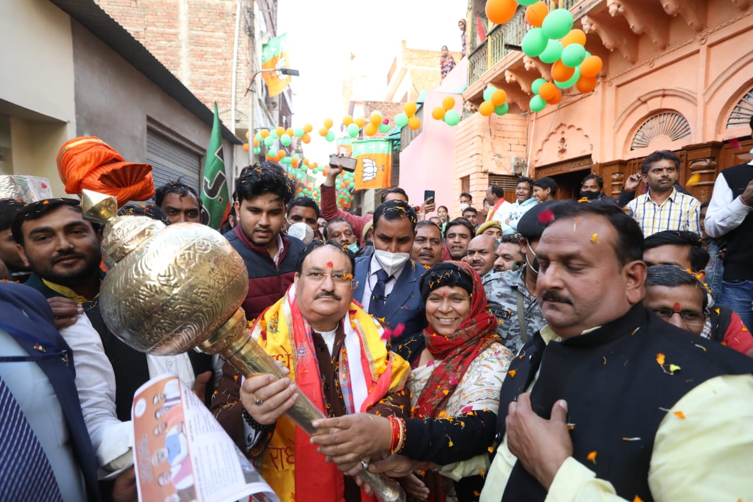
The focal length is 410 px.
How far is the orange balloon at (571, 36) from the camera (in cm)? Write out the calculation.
Endpoints: (560, 40), (586, 40)
Physical span ≈ 38.3 cm
Apparent span = 586 - 560 = 26 px
Distance from the camera = focal length * physical span / apparent span = 410 * 38.3 / 26 = 604.0 cm
